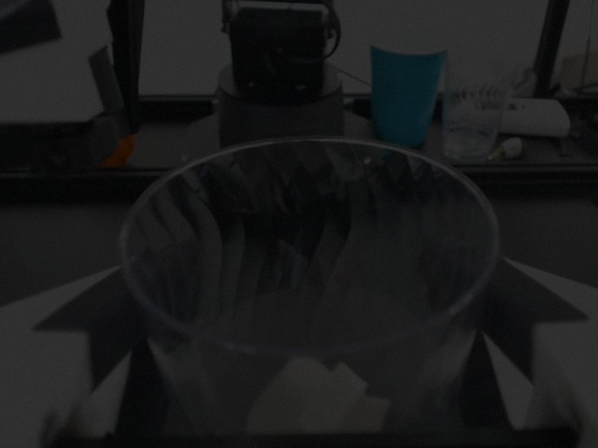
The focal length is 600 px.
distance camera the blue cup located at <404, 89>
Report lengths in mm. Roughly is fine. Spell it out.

Six hundred thirteen millimetres

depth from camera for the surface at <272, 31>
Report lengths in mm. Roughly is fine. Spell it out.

Five hundred three millimetres

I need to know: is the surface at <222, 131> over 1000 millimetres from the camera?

No

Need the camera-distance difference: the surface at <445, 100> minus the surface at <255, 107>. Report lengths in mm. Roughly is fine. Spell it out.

Ninety-five millimetres

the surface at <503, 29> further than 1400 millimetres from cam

No

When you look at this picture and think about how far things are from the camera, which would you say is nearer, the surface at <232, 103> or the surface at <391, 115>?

The surface at <232, 103>

